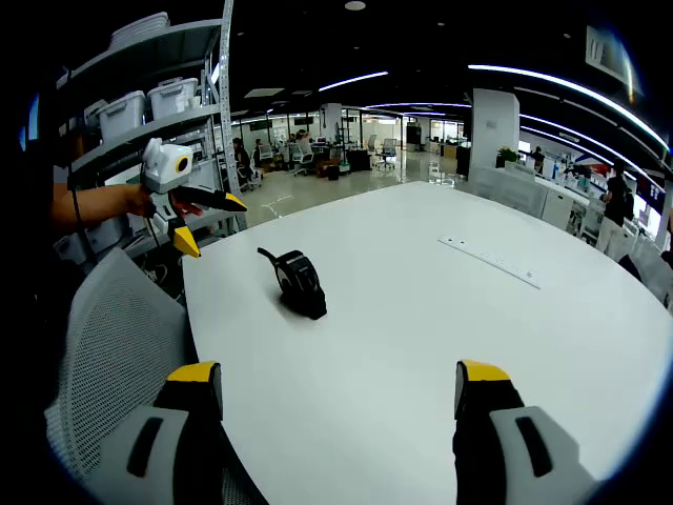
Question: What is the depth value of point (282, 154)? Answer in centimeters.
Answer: Approximately 547.7 cm.

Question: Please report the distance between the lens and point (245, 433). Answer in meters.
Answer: Approximately 0.177 m.

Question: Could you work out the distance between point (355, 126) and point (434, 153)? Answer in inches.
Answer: Approximately 91.8 in.

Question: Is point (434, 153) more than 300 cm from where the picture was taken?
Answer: Yes.

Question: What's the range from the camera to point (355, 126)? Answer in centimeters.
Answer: Approximately 541.9 cm.

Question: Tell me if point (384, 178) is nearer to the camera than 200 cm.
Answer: No.

